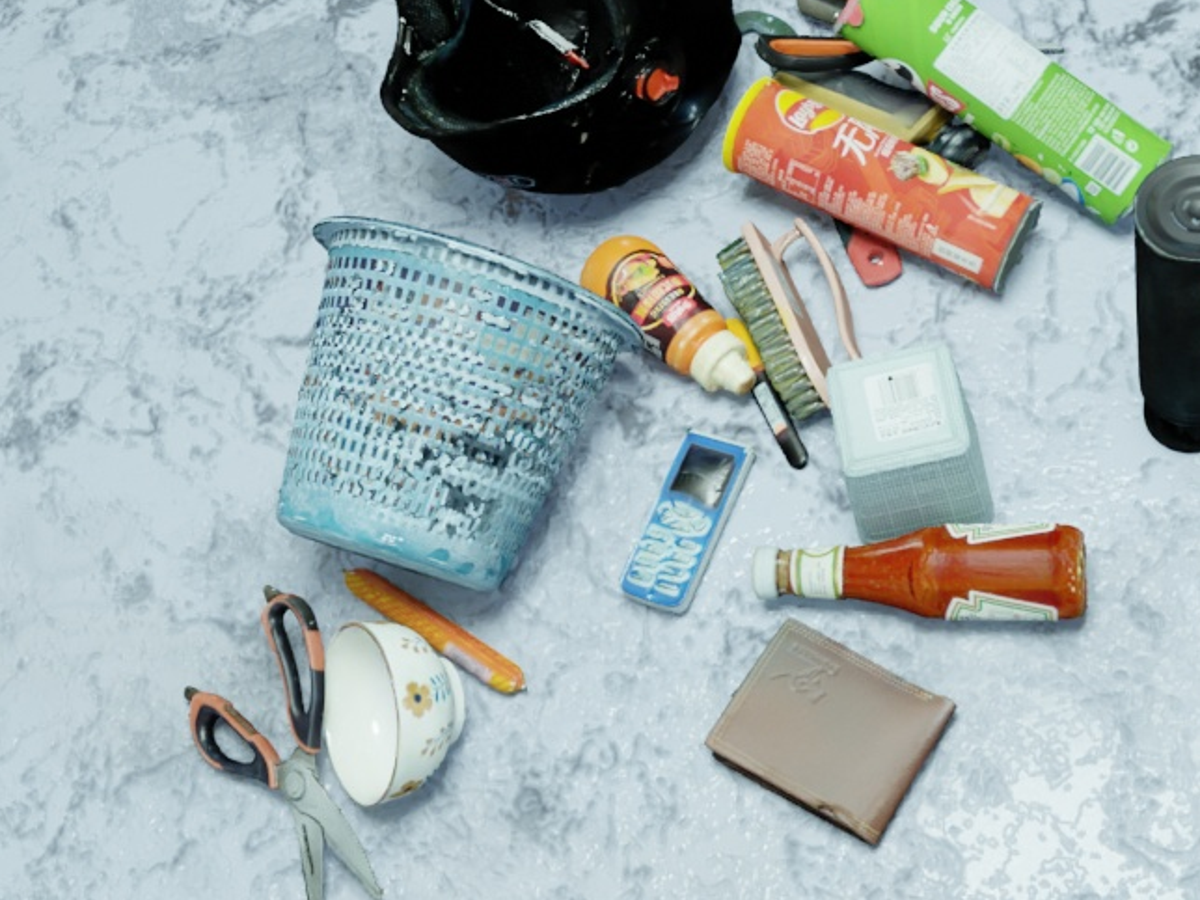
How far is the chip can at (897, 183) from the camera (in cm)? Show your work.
Opposite edges: (732, 114), (1018, 246)
Actual span parallel to the image plane ≈ 21.6 cm
Span in the image = √((1018 − 732)² + (246 − 114)²) = 315 px
Focal length ≈ 1710 px
Depth = focal length × actual span ÷ span in the image = 1710 × 21.6 ÷ 315 = 117.3 cm
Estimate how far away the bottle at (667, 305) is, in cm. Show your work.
Opposite edges: (598, 246), (752, 390)
Actual span parallel to the image plane ≈ 14.4 cm
Span in the image = √((752 − 598)² + (390 − 246)²) = 211 px
Depth = focal length × actual span ÷ span in the image = 1710 × 14.4 ÷ 211 = 116.7 cm
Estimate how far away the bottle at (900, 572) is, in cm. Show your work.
Opposite edges: (752, 572), (1085, 572)
Actual span parallel to the image plane ≈ 20.6 cm
Span in the image = 1085 − 752 = 333 px
Depth = focal length × actual span ÷ span in the image = 1710 × 20.6 ÷ 333 = 105.8 cm
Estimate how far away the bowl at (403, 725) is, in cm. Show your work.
Opposite edges: (379, 622), (379, 805)
Actual span parallel to the image plane ≈ 11.5 cm
Span in the image = 805 − 622 = 183 px
Depth = focal length × actual span ÷ span in the image = 1710 × 11.5 ÷ 183 = 107.5 cm
